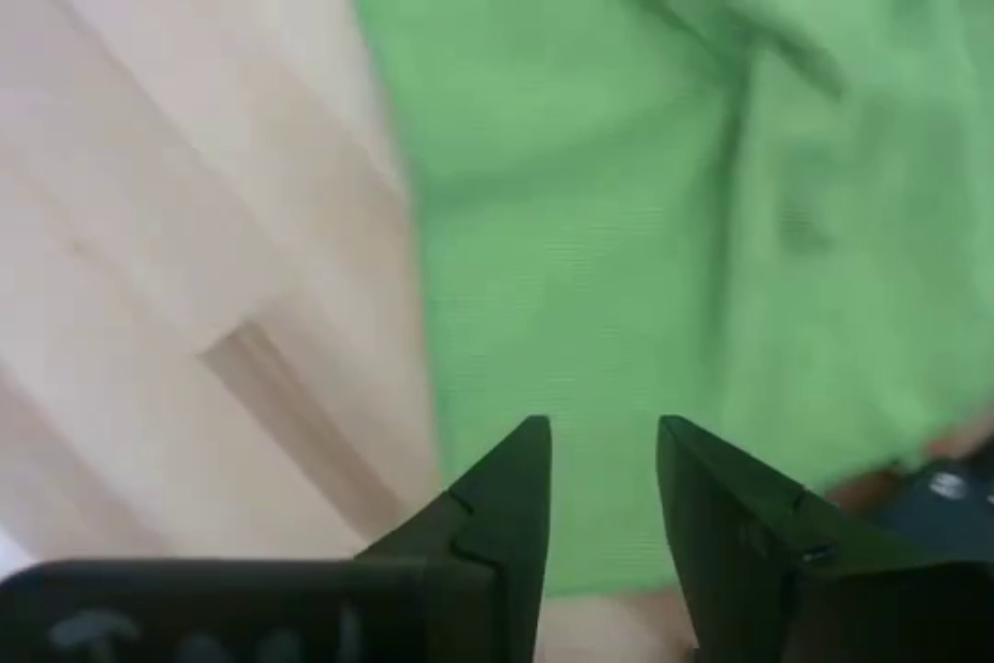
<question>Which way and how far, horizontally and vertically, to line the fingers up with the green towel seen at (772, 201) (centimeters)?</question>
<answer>right 7.0; up 2.4</answer>
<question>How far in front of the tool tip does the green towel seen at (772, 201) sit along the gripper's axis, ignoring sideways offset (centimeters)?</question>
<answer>12.4</answer>
